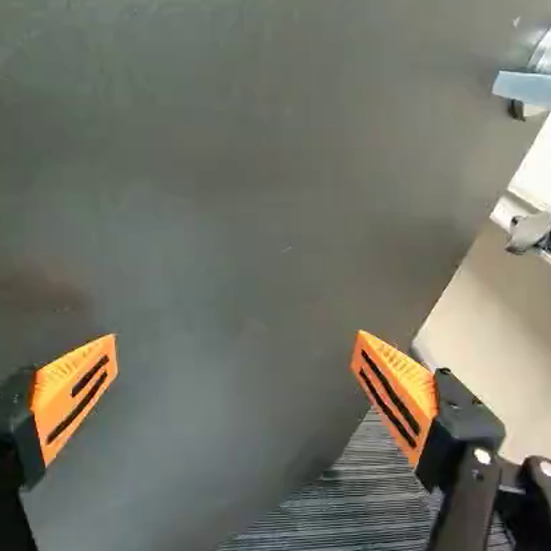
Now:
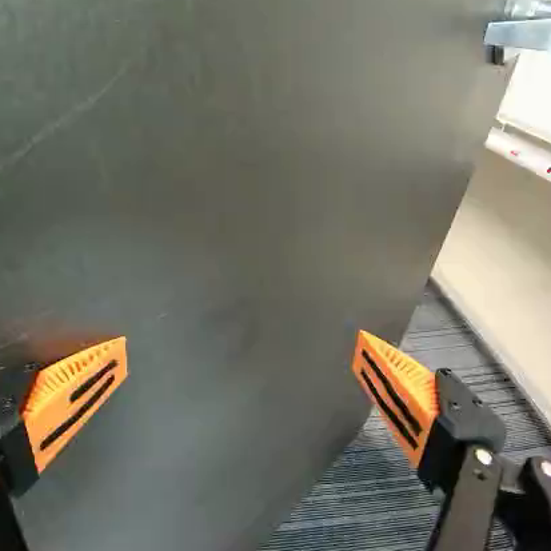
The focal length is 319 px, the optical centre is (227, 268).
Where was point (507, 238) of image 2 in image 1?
hidden
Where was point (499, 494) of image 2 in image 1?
on the gripper
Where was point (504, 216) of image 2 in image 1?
hidden
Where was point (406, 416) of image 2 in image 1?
on the gripper
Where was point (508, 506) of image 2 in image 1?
on the gripper
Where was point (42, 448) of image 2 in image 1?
moved
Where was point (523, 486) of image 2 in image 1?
on the gripper
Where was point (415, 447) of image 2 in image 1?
on the gripper
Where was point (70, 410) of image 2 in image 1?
moved
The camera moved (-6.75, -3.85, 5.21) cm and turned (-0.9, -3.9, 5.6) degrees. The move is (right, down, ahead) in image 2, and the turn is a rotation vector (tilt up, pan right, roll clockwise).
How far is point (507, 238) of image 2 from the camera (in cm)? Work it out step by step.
In image 1: hidden, so can't triangulate
Depth ~ 104.8 cm
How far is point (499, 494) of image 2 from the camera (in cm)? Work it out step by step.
In image 1: it moves with the camera, so can't triangulate
Depth ~ 9.7 cm
